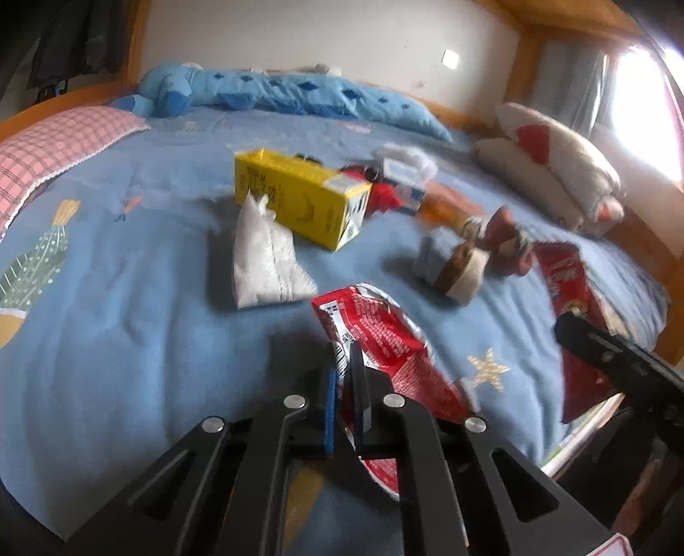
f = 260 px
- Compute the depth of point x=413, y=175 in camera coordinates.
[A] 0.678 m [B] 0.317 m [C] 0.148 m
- [B] 0.317 m
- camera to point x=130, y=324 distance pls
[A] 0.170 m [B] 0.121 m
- [B] 0.121 m
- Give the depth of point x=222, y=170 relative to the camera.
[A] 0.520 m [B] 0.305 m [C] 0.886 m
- [B] 0.305 m
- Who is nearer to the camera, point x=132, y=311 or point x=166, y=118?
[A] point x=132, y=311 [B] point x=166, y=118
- [A] point x=132, y=311
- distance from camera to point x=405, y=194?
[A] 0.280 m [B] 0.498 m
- [A] 0.280 m
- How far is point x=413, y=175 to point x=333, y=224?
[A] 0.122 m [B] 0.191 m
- [B] 0.191 m
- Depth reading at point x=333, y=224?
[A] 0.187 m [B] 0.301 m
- [A] 0.187 m
